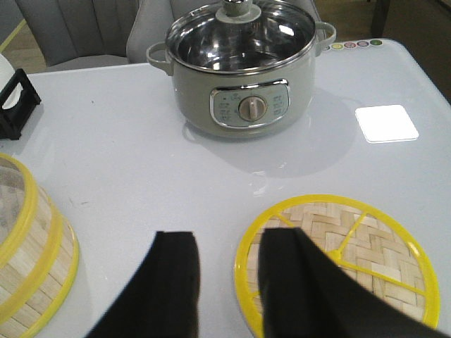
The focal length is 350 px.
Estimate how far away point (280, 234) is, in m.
0.11
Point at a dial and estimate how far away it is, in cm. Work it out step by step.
Location: (249, 108)
Endpoints: (238, 108), (266, 108)
Span in the image = 266 - 238 = 28 px
True span: about 4.1 cm
Depth = focal length * true span / span in the image = 350 * 4.1 / 28 = 51.2 cm
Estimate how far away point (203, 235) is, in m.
0.47
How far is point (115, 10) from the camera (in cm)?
129.9
